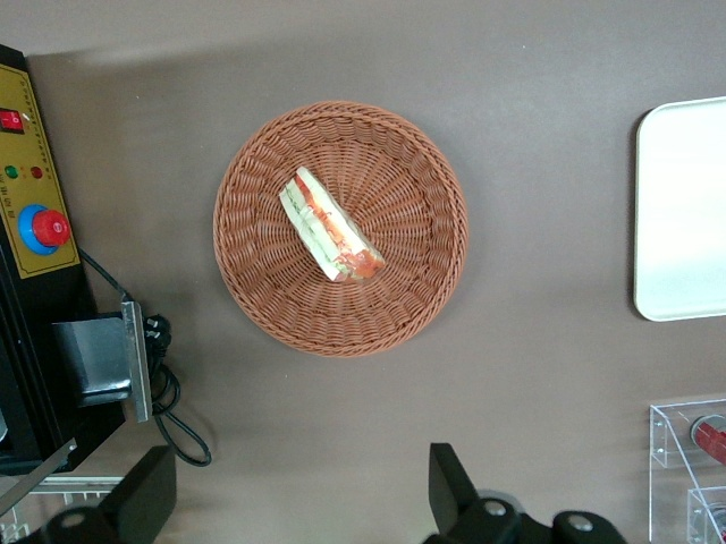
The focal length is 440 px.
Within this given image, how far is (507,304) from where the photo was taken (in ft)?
1.873

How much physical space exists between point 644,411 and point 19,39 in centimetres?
92.1

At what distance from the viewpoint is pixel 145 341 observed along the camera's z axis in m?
0.555

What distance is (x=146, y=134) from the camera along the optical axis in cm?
53.9

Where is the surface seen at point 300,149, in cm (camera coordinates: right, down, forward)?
(-7.8, -15.2, 51.9)

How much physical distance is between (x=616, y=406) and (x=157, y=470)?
63.0 cm

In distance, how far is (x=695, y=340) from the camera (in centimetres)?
57.4

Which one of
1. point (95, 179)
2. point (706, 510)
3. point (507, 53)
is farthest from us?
point (706, 510)

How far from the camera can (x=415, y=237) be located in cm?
54.2

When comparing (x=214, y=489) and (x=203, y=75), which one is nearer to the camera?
(x=203, y=75)

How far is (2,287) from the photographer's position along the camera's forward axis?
1.441ft

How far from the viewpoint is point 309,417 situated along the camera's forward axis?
0.614 meters

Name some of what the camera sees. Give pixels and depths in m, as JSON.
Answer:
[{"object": "sandwich", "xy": [330, 227], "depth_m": 0.454}, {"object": "basket", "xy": [262, 295], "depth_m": 0.546}, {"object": "tray", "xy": [681, 217], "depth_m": 0.537}]

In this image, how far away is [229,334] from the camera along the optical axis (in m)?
0.591

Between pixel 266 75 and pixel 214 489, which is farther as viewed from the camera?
pixel 214 489

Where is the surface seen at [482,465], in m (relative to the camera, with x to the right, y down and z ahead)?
(0.165, 0.266, 0.622)

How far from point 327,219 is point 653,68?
418mm

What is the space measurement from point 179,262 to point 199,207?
0.252 ft
